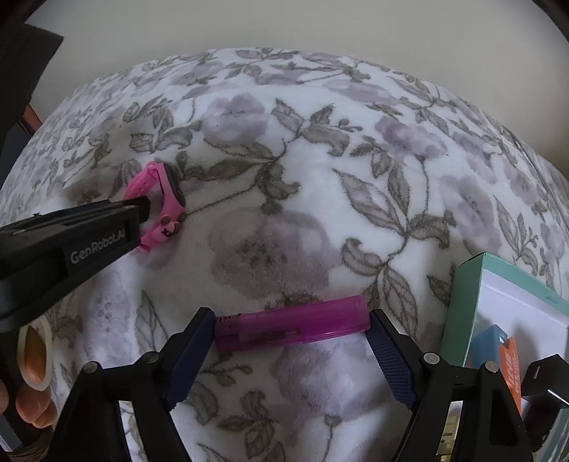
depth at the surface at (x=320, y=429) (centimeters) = 8.8
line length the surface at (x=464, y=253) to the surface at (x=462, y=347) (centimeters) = 7.3
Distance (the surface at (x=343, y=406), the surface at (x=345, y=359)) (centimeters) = 2.7
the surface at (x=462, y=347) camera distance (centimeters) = 7.7
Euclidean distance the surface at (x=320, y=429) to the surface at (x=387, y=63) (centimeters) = 38.2
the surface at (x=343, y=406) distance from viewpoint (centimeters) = 9.3
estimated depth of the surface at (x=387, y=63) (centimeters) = 23.1
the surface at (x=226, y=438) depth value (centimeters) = 8.6
